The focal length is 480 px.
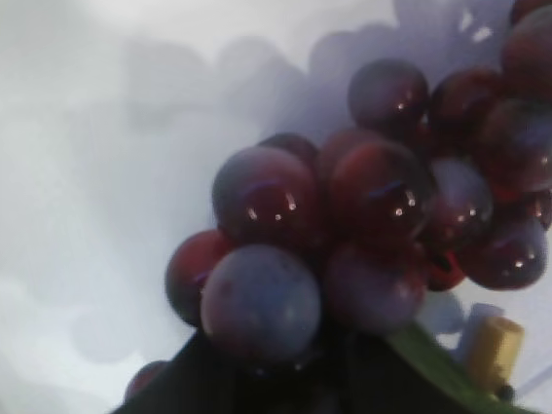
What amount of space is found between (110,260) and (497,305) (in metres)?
0.123

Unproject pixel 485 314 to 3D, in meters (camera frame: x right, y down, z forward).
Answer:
(0.069, 0.035, 0.160)

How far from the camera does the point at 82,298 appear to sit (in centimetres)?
14.3

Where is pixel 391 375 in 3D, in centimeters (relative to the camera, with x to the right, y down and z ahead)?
(1.9, 2.7, 7.9)

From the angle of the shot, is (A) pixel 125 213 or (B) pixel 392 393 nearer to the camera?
(B) pixel 392 393

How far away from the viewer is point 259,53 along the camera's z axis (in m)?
0.127

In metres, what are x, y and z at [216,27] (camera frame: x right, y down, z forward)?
(-0.015, -0.047, 0.124)

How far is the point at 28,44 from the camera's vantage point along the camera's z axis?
0.394ft

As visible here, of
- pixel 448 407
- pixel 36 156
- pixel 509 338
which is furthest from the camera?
pixel 509 338

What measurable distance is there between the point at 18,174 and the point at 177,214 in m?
0.043

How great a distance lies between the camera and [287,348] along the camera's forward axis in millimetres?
75

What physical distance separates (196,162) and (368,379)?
78mm

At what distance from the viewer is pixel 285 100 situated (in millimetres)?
132

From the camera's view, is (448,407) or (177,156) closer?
(448,407)

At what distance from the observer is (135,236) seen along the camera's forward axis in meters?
0.139

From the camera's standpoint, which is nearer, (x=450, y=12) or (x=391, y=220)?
(x=391, y=220)

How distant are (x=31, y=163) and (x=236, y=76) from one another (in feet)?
0.196

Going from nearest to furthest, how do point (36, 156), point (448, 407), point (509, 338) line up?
point (448, 407)
point (36, 156)
point (509, 338)

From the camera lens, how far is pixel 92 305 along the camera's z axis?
144 mm

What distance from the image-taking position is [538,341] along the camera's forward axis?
166 millimetres

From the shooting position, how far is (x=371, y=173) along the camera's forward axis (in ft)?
0.269

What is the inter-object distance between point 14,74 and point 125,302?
0.070 meters

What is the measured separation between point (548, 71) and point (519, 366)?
11.5 centimetres
